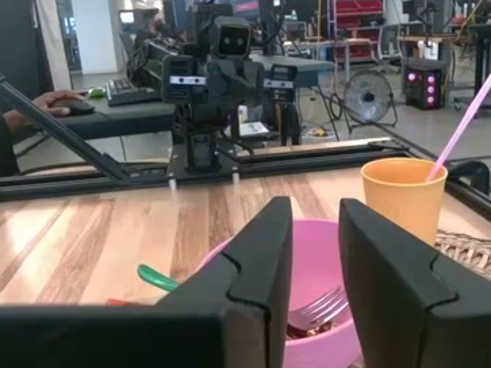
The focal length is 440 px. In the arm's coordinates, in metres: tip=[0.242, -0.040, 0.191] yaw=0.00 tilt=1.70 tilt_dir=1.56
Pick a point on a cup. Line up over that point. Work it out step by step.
Cup: at (403, 198)
Going straight down, the gripper lands: below the image
Gap right in the image ~ 0.102 m
Gap up in the image ~ 0.272 m
Image right, in the arm's axes = (cos(yaw), sin(yaw)) = (cos(0.00), sin(0.00)) = (1.000, 0.000)
Image up, in the arm's axes = (-sin(yaw), cos(yaw)) = (0.000, 1.000)
Move = gap right * image right + gap up * image up = 0.102 * (1.000, 0.000) + 0.272 * (0.000, 1.000) = (0.102, 0.272) m
Target = tip + move = (0.242, -0.040) + (0.102, 0.272) = (0.344, 0.232) m
Length of the move = sqrt(0.102**2 + 0.272**2) = 0.290 m
Lined up before the move (within 0.02 m)? 0.290 >= 0.02, so no
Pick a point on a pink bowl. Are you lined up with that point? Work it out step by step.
Pink bowl: at (319, 355)
Going straight down, the gripper lands: below the image
Gap right in the image ~ 0.013 m
Gap up in the image ~ 0.141 m
Image right, in the arm's axes = (cos(yaw), sin(yaw)) = (cos(0.00), sin(0.00)) = (1.000, 0.000)
Image up, in the arm's axes = (-sin(yaw), cos(yaw)) = (0.000, 1.000)
Move = gap right * image right + gap up * image up = 0.013 * (1.000, 0.000) + 0.141 * (0.000, 1.000) = (0.013, 0.141) m
Target = tip + move = (0.242, -0.040) + (0.013, 0.141) = (0.255, 0.101) m
Length of the move = sqrt(0.013**2 + 0.141**2) = 0.142 m
Lined up (within 0.02 m)? 0.142 >= 0.02, so no
